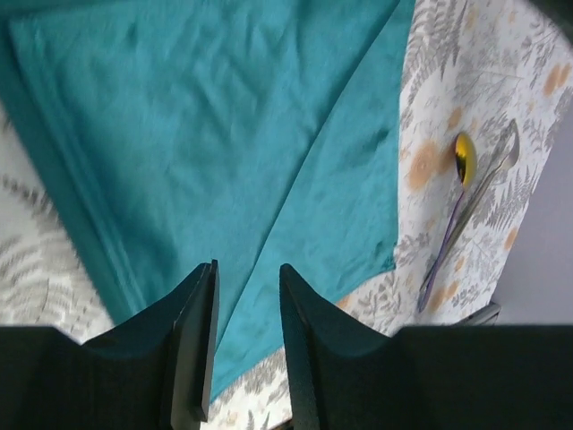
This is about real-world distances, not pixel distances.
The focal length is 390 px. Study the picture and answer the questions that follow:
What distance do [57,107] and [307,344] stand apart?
124mm

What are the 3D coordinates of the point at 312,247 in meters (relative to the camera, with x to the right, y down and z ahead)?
(0.017, 0.023, 0.275)

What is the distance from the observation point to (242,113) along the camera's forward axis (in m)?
0.195

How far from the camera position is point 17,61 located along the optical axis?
123 millimetres

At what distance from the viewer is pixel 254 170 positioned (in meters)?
0.213

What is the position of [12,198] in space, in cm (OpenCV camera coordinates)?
(-10.6, -0.6, 13.8)

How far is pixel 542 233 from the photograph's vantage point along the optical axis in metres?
0.683

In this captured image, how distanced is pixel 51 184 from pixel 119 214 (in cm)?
3.0

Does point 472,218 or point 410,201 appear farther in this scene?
point 472,218

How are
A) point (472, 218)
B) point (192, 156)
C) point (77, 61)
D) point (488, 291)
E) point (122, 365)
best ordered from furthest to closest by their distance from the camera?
point (488, 291) → point (472, 218) → point (192, 156) → point (77, 61) → point (122, 365)

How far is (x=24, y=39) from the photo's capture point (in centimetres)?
12.1

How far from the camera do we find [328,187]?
265 millimetres

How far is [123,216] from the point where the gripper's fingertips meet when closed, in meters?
0.063

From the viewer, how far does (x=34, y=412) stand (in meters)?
0.032

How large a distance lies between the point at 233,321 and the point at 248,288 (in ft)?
0.080

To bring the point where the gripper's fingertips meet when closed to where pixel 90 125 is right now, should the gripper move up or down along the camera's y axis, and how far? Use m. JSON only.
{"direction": "up", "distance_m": 0.055}

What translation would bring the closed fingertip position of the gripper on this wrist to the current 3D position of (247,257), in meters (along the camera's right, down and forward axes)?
(-0.008, 0.006, 0.085)

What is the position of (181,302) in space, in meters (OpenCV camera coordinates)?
(-0.027, 0.023, 0.098)

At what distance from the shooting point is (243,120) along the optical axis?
19.7 centimetres

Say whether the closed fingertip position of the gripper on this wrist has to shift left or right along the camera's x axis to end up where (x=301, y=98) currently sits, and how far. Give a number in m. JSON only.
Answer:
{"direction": "right", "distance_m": 0.024}

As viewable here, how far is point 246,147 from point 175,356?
146 millimetres

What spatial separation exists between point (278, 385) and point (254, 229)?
6.25 inches

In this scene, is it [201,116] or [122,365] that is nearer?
[122,365]

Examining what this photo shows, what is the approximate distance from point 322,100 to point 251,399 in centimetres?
22.6

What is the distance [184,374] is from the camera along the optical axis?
0.084 metres

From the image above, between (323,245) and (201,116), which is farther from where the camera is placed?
(323,245)

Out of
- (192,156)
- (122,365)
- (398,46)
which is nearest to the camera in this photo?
(122,365)
